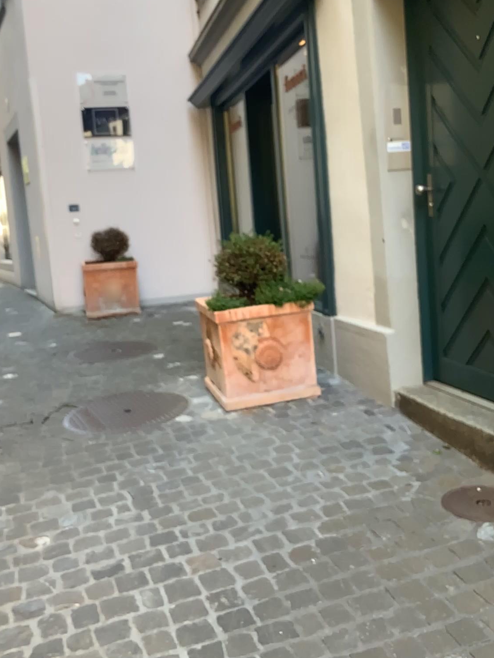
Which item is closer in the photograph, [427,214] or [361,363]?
[427,214]

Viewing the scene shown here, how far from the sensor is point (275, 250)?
3.98 meters

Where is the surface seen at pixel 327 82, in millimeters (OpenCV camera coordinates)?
(457, -1394, 3987)

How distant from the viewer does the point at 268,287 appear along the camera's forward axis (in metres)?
3.93

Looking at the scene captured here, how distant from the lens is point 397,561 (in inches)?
91.8

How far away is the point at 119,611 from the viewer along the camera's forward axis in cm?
219

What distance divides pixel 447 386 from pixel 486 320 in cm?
58

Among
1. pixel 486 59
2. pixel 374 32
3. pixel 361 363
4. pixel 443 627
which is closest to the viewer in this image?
pixel 443 627

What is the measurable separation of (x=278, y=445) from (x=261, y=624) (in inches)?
52.0

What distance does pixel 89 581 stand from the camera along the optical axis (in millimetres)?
2357

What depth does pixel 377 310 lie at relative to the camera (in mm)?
3702

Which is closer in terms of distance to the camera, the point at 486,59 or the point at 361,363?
the point at 486,59

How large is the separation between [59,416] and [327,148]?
7.19 ft

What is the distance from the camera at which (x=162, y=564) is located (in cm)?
242

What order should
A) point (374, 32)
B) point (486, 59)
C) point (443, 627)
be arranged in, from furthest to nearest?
point (374, 32)
point (486, 59)
point (443, 627)

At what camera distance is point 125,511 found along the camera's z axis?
282 cm

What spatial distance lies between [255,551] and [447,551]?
0.63 meters

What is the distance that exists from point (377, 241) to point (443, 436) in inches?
40.5

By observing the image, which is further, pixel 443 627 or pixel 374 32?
pixel 374 32

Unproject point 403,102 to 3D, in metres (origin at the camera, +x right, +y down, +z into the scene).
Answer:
(0.78, -1.13, 3.52)

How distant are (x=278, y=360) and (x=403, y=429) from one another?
0.82m

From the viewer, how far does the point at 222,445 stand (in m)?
3.44

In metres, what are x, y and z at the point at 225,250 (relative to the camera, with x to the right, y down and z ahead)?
(-0.12, -0.44, 4.04)
